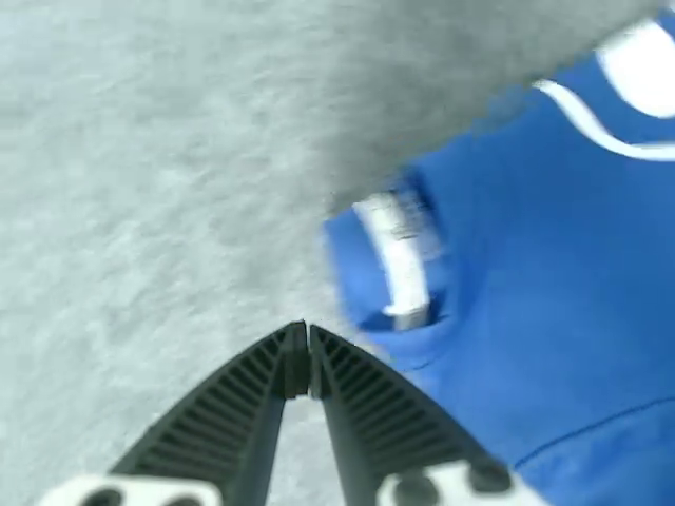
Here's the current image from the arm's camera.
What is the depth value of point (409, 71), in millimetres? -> about 180 millimetres
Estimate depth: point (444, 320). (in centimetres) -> about 17.2 centimetres
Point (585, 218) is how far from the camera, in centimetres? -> about 17.6 centimetres
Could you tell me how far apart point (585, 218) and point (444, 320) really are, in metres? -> about 0.064 metres
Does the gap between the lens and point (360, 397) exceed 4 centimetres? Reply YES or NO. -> YES
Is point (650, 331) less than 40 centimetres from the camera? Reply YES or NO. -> YES
